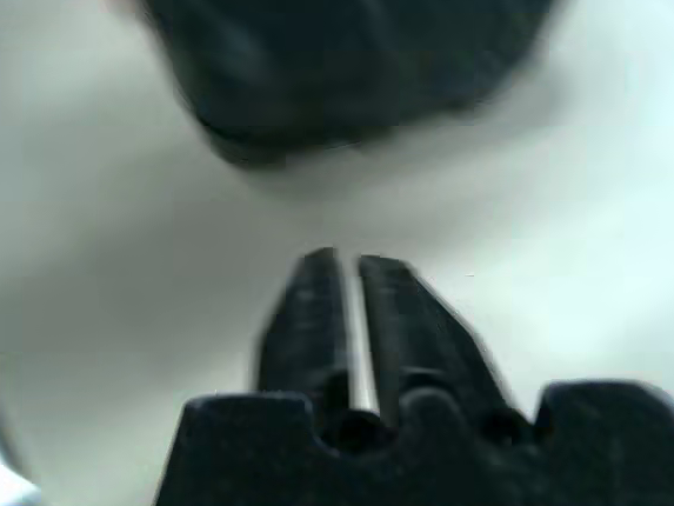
Camera distance of the spot at (174, 452) in centimetres? Digits only.
5.3
Between the spot at (454, 181) and the spot at (552, 354), what's the distance in centimetres? Digits only.
6.7
Camera-to-spot at (500, 246) range in centimetres? Digits only.
16.3
what is distance of the spot at (515, 475) to the camera
I need it in centimetres. Digits only.
5.0
Hey, which is nearer the camera, the spot at (87, 490) or the spot at (552, 354)?
spot at (87, 490)
Tell me the distance between the spot at (500, 246) and the spot at (87, 490). I need it in centimetres. Digits only.
15.0
